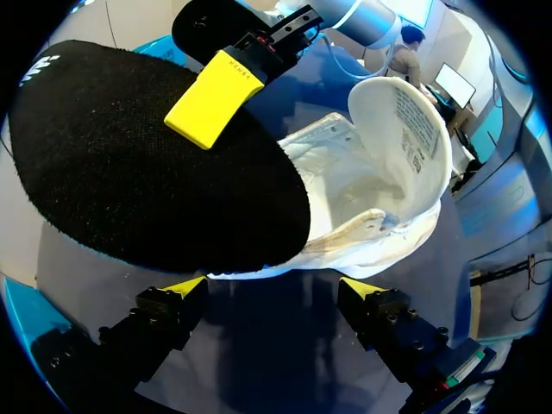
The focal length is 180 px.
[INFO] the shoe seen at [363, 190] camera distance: 6.2in
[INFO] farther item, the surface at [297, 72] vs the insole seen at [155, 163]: the surface at [297, 72]
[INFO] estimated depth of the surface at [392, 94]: 2.4in
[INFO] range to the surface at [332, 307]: 6.4in
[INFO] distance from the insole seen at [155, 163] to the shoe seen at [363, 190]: 6.5in
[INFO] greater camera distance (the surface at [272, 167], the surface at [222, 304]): the surface at [222, 304]
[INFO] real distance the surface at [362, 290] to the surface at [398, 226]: 1.8in
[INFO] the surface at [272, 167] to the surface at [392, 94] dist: 2.8in
